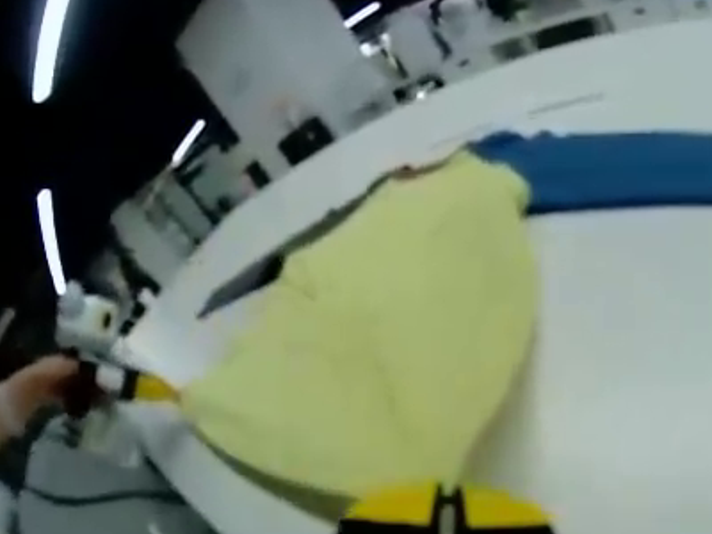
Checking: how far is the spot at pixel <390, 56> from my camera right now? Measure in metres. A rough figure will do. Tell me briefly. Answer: Depth: 2.4 m.
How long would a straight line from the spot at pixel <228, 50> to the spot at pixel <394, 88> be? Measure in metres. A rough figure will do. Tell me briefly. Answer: Somewhere around 1.5 m.
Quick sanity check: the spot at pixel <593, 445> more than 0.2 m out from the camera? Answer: No.
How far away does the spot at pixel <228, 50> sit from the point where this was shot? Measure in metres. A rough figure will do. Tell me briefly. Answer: Looks like 2.7 m.
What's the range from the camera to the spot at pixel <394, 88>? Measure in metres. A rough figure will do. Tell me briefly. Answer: About 2.5 m from the camera.
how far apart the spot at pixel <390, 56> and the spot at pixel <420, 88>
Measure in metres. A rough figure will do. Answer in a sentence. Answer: They're about 0.5 m apart.
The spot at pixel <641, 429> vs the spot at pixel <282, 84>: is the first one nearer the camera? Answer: Yes.
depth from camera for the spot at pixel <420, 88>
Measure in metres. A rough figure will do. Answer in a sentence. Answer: The spot at pixel <420, 88> sits about 2.9 m away.
